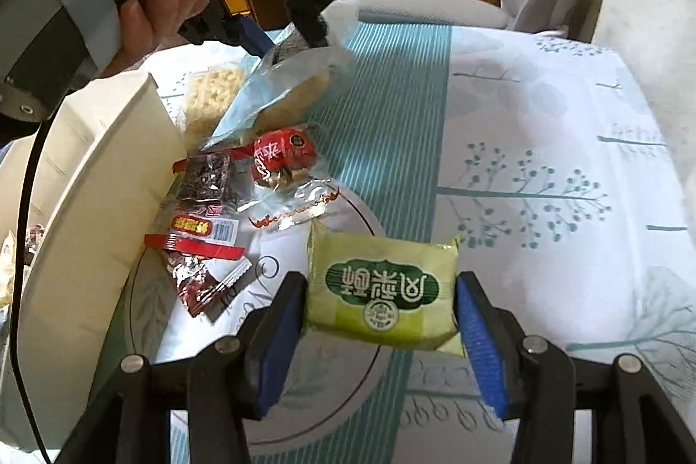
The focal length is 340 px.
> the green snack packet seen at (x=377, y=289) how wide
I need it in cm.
5
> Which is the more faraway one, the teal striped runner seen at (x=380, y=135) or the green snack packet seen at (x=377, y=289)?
teal striped runner
